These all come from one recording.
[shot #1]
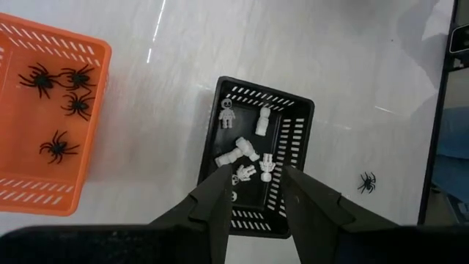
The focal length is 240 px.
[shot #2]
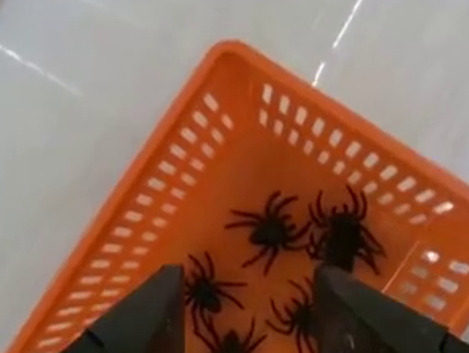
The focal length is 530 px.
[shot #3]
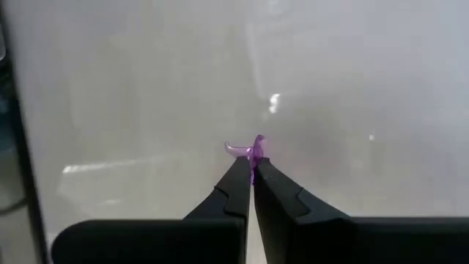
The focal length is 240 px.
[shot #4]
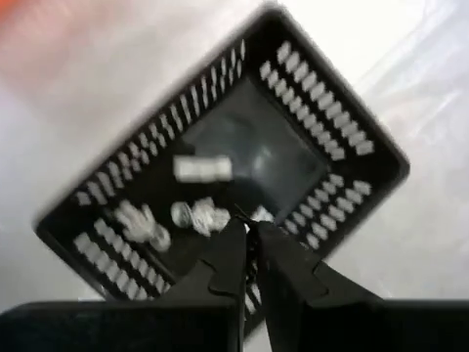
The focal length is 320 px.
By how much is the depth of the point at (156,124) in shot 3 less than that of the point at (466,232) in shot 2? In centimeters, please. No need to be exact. 4 cm.
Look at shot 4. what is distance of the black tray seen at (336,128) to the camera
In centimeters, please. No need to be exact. 18 cm.
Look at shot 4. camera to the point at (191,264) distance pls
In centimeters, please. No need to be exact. 20 cm.
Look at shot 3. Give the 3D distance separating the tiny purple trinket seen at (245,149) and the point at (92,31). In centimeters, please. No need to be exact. 12 cm.
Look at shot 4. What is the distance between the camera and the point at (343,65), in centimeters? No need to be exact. 22 cm.
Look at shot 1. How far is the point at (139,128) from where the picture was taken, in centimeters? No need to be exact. 27 cm.
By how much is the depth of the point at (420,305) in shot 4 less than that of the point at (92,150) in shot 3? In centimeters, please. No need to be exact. 12 cm.
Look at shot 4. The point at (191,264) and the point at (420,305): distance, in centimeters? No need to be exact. 17 cm.
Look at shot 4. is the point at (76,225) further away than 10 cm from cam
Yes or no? Yes.
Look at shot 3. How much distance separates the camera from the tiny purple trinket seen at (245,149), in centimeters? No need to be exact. 13 cm.
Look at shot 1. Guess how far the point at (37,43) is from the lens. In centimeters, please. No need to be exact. 22 cm.
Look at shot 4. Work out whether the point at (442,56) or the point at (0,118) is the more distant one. The point at (442,56).
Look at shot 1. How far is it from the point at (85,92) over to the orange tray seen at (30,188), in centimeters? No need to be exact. 10 cm.
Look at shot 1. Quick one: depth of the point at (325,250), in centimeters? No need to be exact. 7 cm.
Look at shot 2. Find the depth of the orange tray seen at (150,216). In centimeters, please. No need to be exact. 20 cm.
